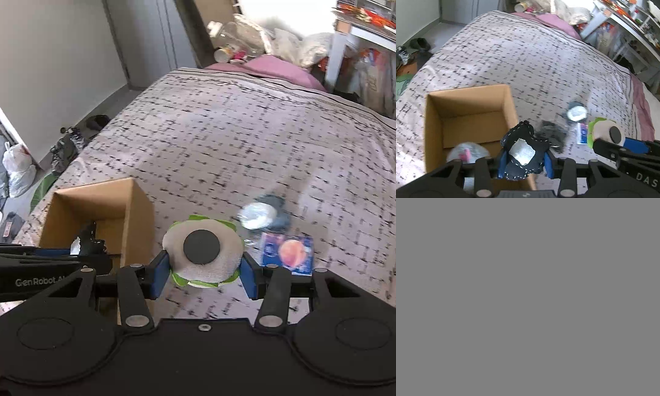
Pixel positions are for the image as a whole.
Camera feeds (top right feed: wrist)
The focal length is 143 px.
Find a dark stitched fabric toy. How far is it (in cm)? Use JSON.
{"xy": [524, 141], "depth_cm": 14.5}
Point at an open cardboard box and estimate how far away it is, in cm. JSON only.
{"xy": [466, 112], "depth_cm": 29.2}
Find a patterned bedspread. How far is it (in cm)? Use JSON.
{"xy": [527, 57], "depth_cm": 43.9}
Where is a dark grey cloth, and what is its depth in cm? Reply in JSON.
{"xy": [552, 132], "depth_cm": 30.1}
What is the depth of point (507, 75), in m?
0.38
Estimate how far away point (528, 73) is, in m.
0.41
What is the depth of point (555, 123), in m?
0.34
